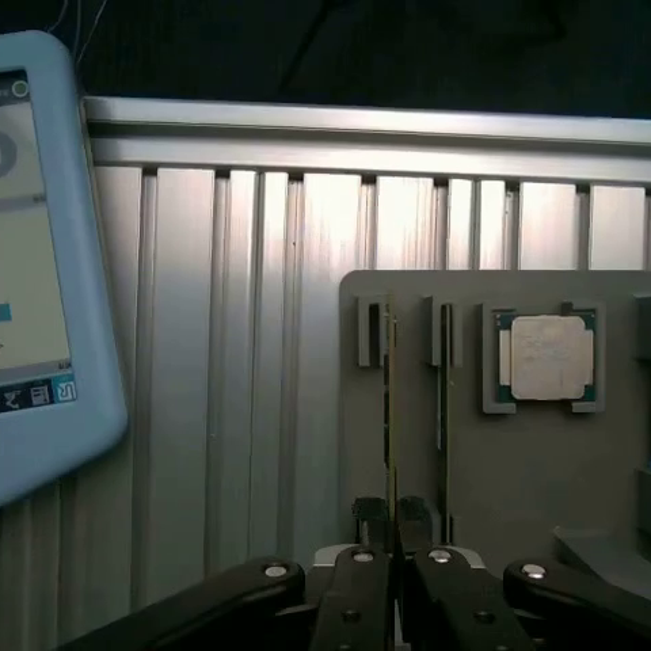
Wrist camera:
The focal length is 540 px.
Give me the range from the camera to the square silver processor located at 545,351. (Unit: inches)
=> about 10.8 in
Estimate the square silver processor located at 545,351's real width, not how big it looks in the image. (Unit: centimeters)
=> about 4.8 cm
